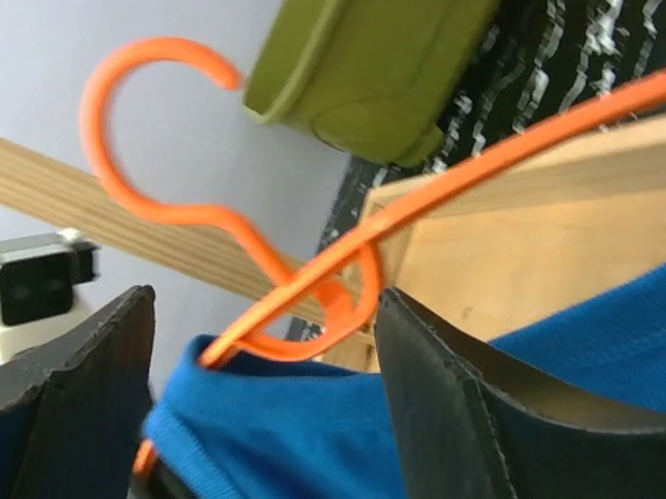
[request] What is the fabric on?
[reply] The fabric is on the orange hanger.
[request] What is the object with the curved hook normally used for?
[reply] It is normally used for hanging up clothes.
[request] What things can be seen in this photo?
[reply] There is an orange clothes hanger, blue fabric, a green container, some pale wooden pieces, a black surface with white streaks, and dark gripper fingers.
[request] The point at [290, 433], left or right of the fingertips, and how much (centimeters)?
[reply] 1.0 right
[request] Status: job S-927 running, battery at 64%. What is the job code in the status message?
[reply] S-927
[request] What is the depth value of the point at [290, 433] (centimeters)?
[reply] 19.8
